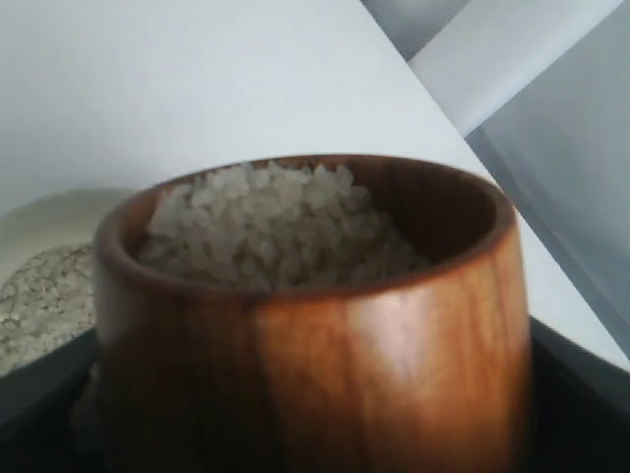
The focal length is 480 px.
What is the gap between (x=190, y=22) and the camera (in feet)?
1.117

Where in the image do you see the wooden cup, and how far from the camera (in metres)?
[315,336], 0.060 metres

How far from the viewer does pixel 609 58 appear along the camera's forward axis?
1.128 feet

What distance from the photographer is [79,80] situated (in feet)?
0.937

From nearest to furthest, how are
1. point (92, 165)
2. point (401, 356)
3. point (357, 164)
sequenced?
point (401, 356)
point (357, 164)
point (92, 165)

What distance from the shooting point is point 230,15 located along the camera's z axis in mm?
359

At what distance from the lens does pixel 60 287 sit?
20.2 cm

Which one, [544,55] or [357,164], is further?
[544,55]

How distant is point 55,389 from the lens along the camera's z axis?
0.076m

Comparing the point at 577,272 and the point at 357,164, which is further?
the point at 577,272

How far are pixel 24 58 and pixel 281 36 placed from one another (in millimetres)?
174

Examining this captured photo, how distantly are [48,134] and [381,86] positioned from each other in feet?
0.798

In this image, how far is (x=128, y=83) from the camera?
29.8 centimetres

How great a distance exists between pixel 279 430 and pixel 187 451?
0.015 meters

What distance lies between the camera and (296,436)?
6.4 cm

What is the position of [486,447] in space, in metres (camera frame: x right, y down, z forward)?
(0.026, 0.034, 0.073)

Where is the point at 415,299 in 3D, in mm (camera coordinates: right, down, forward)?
(13, 11, 63)
